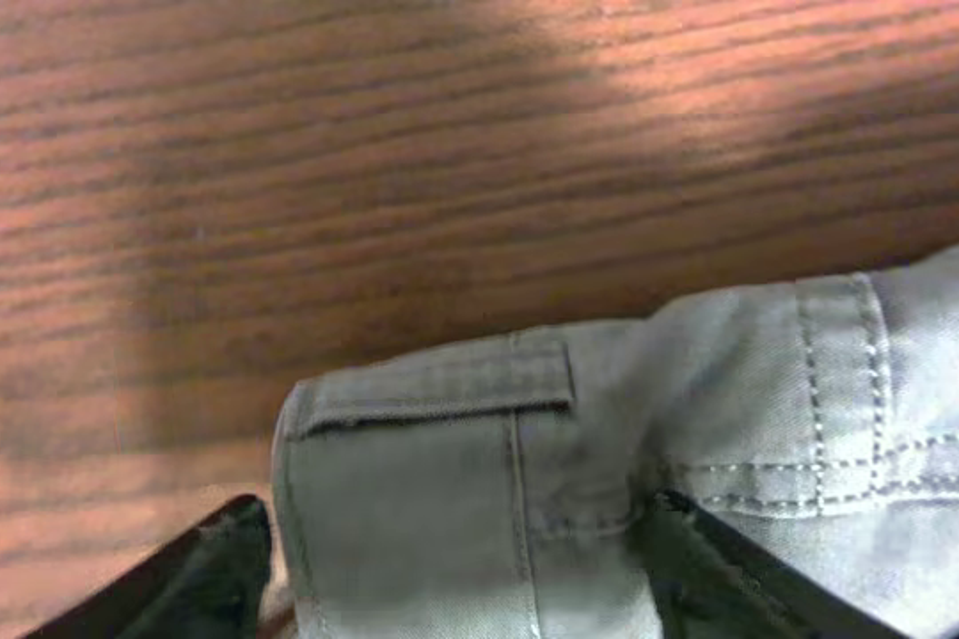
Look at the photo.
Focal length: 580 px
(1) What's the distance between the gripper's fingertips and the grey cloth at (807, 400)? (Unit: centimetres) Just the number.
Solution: 6.2
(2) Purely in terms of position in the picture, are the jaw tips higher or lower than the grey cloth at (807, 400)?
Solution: lower
